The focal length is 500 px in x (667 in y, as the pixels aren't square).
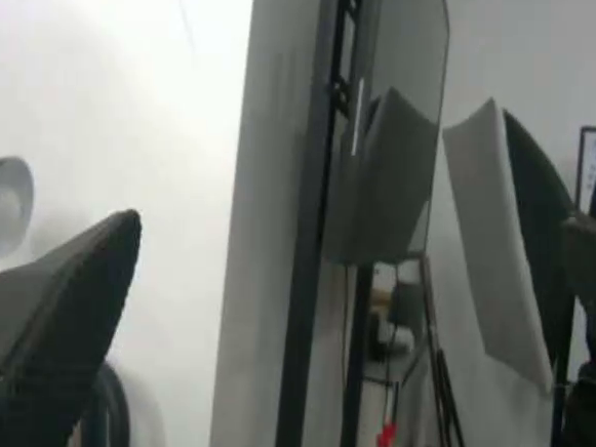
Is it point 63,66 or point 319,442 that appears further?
point 319,442

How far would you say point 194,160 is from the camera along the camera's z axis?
0.843 m

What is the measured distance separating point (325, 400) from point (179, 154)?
1.934ft

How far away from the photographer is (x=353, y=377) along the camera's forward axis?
1.377 m

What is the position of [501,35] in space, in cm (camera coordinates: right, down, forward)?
(121.3, -84.3, 293.9)

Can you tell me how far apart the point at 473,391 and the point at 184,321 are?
2428 millimetres

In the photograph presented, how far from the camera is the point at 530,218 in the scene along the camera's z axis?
4.952ft

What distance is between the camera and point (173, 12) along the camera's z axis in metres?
0.862

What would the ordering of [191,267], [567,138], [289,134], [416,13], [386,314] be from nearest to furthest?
[191,267]
[289,134]
[416,13]
[386,314]
[567,138]

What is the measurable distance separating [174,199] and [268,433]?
1.372ft

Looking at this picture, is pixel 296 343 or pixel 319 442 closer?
pixel 296 343

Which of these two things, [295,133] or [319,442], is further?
[319,442]

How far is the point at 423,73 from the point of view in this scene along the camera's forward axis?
4.208ft

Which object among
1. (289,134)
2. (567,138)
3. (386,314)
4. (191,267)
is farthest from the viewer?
(567,138)

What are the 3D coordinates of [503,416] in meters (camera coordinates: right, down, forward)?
(1.171, 0.827, 2.803)

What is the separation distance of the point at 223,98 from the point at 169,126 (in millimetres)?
107

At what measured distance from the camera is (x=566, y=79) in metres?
2.794

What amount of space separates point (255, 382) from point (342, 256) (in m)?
0.262

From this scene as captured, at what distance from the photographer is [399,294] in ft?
7.949

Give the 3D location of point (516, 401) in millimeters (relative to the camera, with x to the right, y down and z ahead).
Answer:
(1234, 753, 2774)

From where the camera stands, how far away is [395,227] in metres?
1.163

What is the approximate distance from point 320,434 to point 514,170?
0.822 m

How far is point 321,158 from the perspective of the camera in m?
0.892
